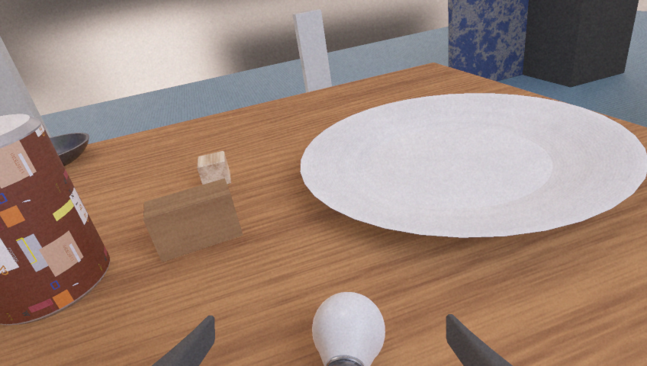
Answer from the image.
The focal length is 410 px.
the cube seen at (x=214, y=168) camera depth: 358 millimeters
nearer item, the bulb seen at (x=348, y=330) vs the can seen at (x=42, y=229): The bulb
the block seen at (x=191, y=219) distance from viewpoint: 274 millimeters
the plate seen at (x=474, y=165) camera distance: 324 millimeters
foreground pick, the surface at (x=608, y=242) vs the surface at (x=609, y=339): The surface at (x=609, y=339)
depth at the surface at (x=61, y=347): 224 millimeters
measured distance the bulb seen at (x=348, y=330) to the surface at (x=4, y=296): 200 millimeters
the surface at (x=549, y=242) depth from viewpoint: 238 millimeters
